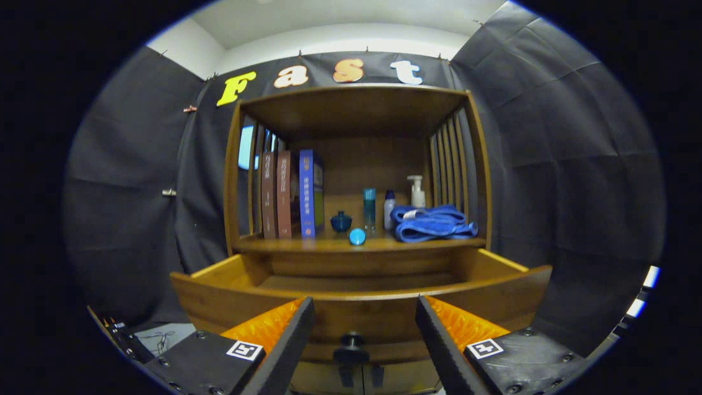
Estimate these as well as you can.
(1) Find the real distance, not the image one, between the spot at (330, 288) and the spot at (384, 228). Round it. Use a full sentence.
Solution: As the crow flies, the spot at (330, 288) to the spot at (384, 228) is 11 inches.
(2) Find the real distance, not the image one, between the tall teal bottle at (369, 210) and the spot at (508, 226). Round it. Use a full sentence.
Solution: As the crow flies, the tall teal bottle at (369, 210) to the spot at (508, 226) is 28 inches.
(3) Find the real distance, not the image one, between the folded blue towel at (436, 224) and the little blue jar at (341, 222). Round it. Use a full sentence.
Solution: As the crow flies, the folded blue towel at (436, 224) to the little blue jar at (341, 222) is 11 inches.
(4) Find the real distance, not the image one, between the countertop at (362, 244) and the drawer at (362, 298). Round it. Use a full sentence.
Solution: As the crow flies, the countertop at (362, 244) to the drawer at (362, 298) is 11 inches.
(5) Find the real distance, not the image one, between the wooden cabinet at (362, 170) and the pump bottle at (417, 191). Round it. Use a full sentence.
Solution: As the crow flies, the wooden cabinet at (362, 170) to the pump bottle at (417, 191) is 8 inches.
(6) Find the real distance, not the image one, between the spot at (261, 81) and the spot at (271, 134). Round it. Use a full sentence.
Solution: As the crow flies, the spot at (261, 81) to the spot at (271, 134) is 37 inches.
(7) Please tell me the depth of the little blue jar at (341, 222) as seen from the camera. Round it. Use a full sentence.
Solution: From the lens, the little blue jar at (341, 222) is about 24 inches away.
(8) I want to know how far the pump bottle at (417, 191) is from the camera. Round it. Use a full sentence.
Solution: The pump bottle at (417, 191) sits 24 inches from the camera.
